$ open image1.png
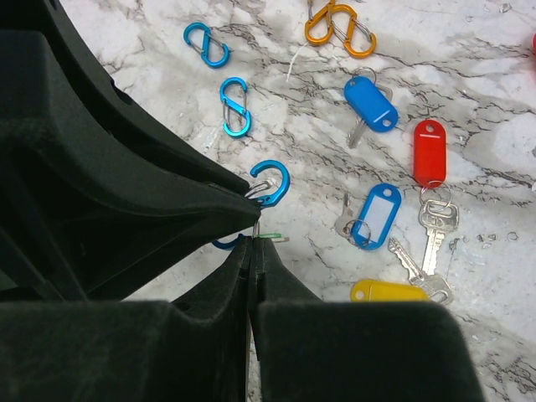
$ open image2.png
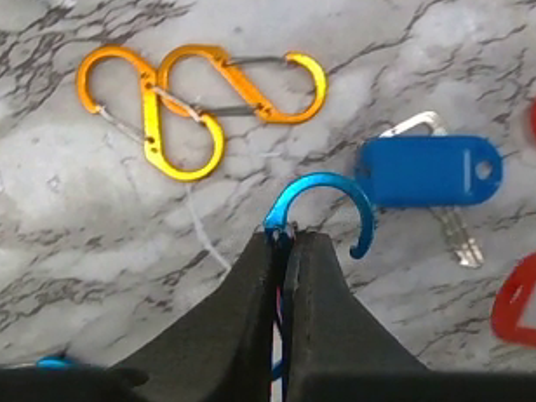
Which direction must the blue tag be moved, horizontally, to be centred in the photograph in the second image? left
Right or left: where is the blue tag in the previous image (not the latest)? right
